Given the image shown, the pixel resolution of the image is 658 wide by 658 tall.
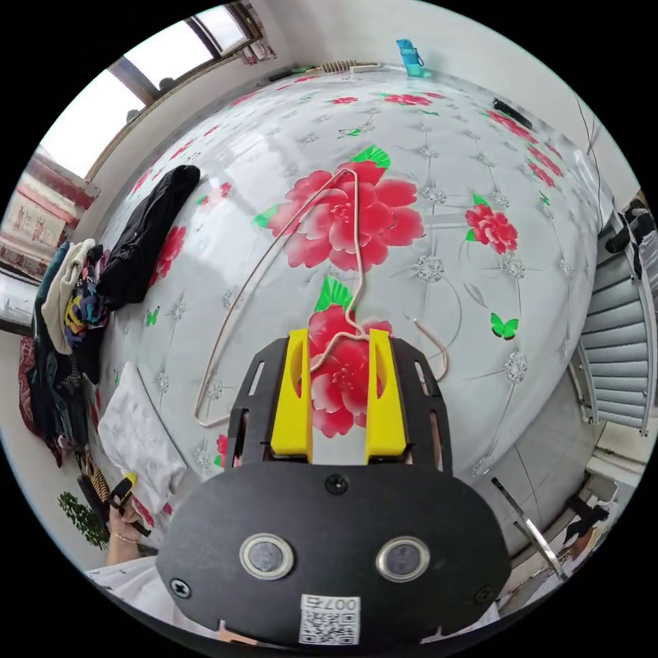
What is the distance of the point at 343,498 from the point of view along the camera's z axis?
0.135 ft

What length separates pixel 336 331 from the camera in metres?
0.179

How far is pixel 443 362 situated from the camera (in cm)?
14.4

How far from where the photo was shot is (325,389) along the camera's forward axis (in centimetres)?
17.3

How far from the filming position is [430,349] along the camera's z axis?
0.494 feet

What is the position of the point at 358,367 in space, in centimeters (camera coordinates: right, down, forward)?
(2.8, 2.8, 16.8)

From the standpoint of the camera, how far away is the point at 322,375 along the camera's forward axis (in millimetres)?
175

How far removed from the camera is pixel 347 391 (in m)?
0.167

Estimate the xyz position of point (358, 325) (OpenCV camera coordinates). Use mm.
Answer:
(27, -8, 171)

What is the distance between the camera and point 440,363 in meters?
0.144

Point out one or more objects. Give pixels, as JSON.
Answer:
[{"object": "thin pink hanger", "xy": [275, 253]}, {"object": "black garment", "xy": [147, 233]}, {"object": "teal bottle", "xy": [410, 59]}, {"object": "radiator", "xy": [617, 357]}]
